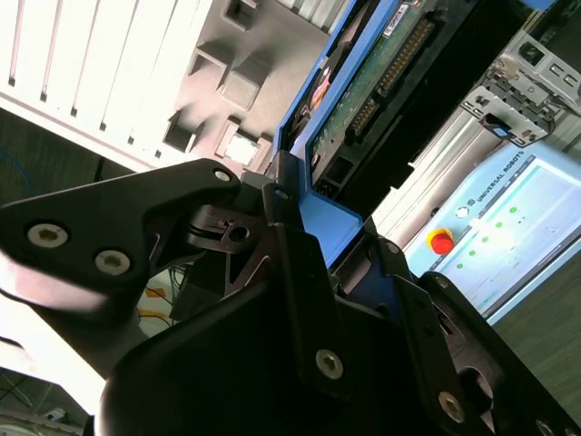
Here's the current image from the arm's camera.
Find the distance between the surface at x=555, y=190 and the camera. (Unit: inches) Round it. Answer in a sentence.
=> Along the camera's viewing axis, the surface at x=555, y=190 is 19 inches out.
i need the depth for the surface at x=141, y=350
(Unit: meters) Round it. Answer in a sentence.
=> The camera is separated from the surface at x=141, y=350 by 0.06 meters.
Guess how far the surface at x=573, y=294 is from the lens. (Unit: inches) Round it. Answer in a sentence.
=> Measured from the camera, the surface at x=573, y=294 is 67 inches away.
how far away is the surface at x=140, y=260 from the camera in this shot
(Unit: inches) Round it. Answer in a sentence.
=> Seen from the camera, the surface at x=140, y=260 lies at a depth of 3 inches.
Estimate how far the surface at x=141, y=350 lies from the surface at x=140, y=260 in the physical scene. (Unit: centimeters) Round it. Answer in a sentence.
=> The direct distance between the surface at x=140, y=260 and the surface at x=141, y=350 works out to 2 centimeters.
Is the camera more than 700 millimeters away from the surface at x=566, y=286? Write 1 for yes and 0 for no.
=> 1
